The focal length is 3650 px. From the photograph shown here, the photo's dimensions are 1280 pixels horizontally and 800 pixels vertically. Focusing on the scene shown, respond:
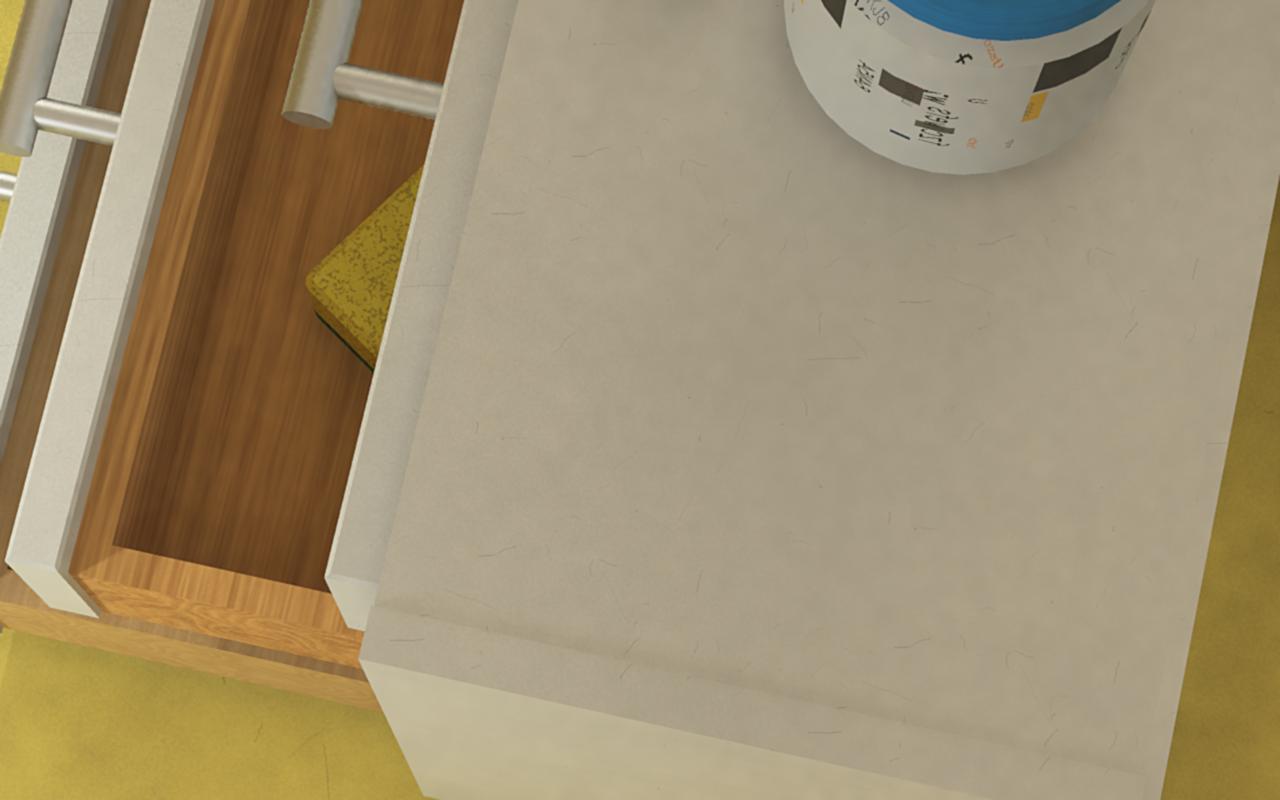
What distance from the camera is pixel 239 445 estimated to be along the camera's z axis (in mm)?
871

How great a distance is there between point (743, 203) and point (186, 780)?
0.994 ft

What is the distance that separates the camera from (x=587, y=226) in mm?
717

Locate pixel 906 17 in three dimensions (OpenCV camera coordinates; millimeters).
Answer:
(47, -67, 643)

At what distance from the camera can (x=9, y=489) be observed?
0.90m

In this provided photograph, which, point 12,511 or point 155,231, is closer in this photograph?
point 155,231

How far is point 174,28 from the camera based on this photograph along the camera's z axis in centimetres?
82.3

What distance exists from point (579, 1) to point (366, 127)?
17.1 cm

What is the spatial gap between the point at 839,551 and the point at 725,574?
0.02m

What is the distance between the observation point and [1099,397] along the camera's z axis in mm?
711

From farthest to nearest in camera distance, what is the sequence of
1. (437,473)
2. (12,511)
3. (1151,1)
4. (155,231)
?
(12,511)
(155,231)
(437,473)
(1151,1)

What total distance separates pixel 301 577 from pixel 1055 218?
232mm

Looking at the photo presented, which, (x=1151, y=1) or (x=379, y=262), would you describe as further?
(x=379, y=262)

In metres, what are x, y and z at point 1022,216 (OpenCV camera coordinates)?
(0.075, -0.036, 0.718)

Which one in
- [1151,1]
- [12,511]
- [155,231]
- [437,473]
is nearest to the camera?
[1151,1]

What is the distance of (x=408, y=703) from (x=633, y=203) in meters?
0.12

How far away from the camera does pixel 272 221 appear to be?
88.3 cm

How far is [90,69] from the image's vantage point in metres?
0.91

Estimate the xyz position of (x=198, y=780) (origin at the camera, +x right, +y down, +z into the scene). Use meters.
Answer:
(-0.115, 0.099, 0.950)

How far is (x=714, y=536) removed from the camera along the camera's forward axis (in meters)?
0.70

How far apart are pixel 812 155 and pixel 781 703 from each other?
0.11 metres

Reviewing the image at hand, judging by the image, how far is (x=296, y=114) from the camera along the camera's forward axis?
76.7cm
